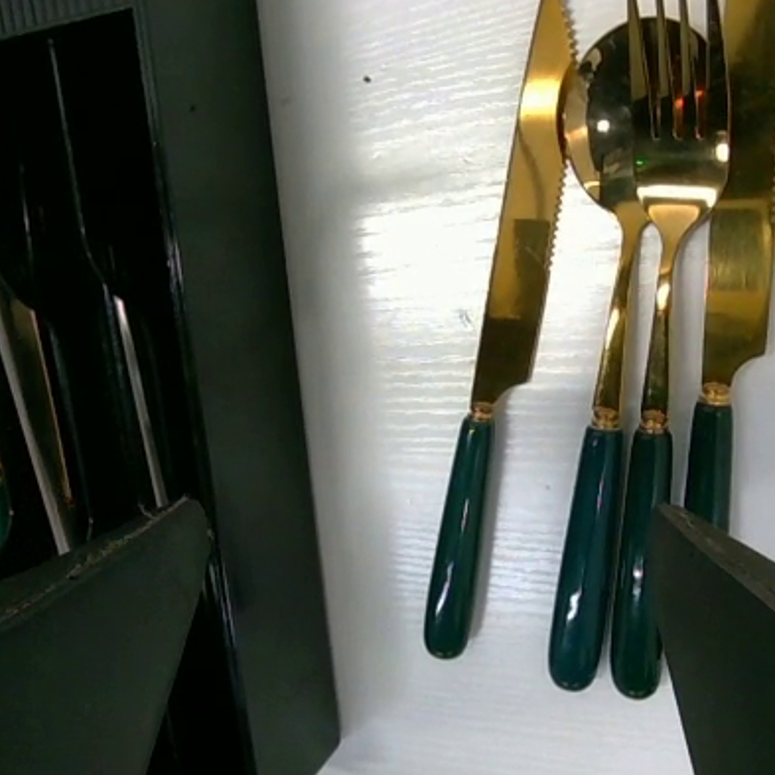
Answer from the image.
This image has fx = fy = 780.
the knife at (x=535, y=174) left or right of hand - right
jaw tip to the fork at (x=683, y=135) distance - 11.6 cm
axial distance tip to the knife at (x=535, y=174) - 10.5 cm
